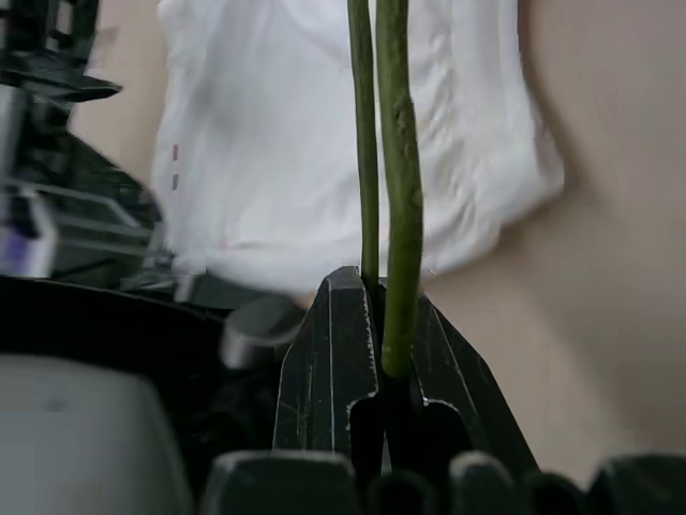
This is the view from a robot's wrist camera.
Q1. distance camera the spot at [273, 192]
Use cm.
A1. 27.5

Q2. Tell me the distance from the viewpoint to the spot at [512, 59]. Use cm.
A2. 15.6

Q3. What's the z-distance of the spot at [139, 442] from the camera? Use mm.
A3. 258

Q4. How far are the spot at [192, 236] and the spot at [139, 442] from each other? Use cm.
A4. 15.7

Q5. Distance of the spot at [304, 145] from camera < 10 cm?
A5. no

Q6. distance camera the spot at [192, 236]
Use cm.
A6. 34.5

